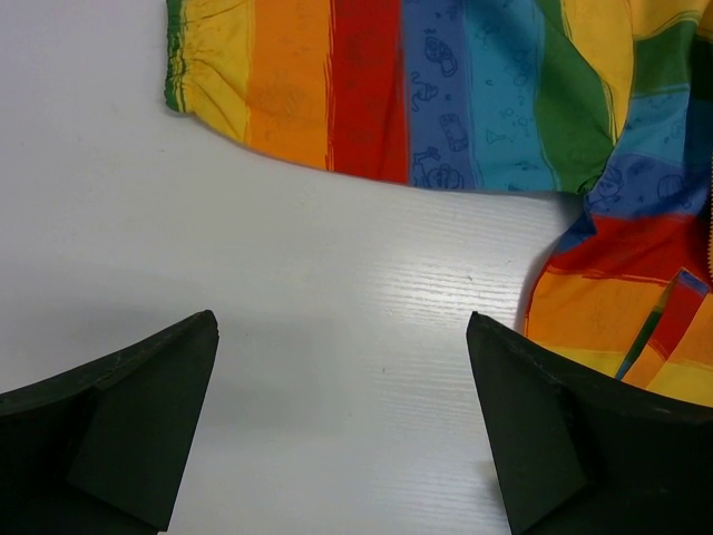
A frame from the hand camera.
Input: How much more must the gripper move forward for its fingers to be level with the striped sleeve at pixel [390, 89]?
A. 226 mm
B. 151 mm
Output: A
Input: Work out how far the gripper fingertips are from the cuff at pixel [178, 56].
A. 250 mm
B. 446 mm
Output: A
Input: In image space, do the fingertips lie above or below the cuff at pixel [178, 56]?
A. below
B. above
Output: A
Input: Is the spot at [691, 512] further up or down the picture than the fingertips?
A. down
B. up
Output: A
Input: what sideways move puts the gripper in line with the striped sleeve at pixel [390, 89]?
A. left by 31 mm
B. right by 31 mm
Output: B
